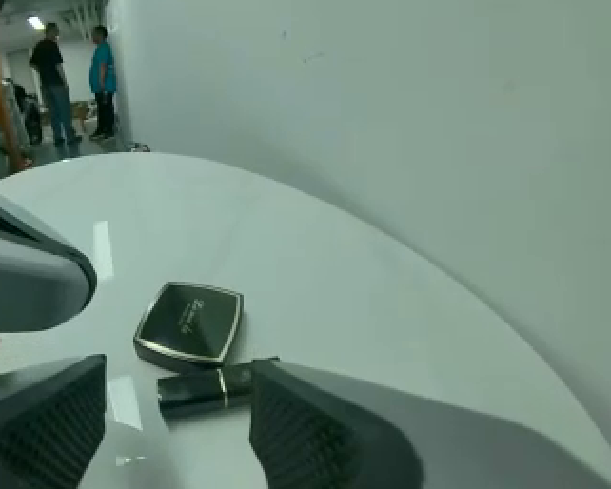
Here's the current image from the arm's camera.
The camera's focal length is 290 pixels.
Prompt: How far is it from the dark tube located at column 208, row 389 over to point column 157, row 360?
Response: about 4.5 cm

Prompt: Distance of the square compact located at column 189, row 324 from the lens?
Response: about 18.2 cm

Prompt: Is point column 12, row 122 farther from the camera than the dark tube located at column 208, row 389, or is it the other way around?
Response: point column 12, row 122

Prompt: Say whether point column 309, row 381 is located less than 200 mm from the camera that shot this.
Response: yes

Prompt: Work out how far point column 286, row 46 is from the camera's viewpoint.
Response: about 40.2 cm

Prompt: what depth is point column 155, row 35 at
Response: about 95.1 cm

